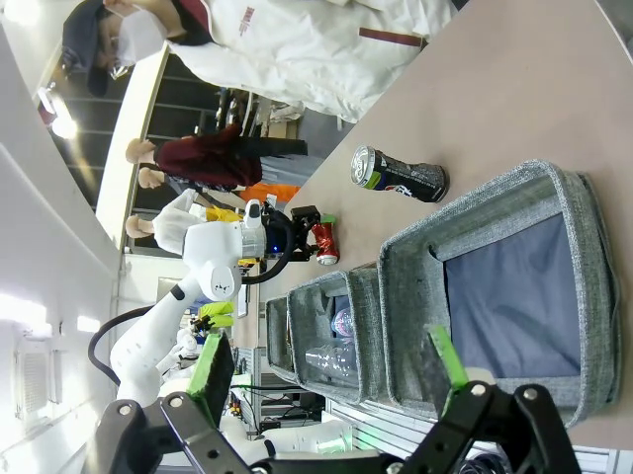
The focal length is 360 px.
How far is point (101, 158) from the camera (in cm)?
491.1
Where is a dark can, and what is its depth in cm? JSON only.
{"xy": [400, 173], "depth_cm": 46.0}
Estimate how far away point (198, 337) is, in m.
2.48
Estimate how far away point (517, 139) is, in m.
0.36
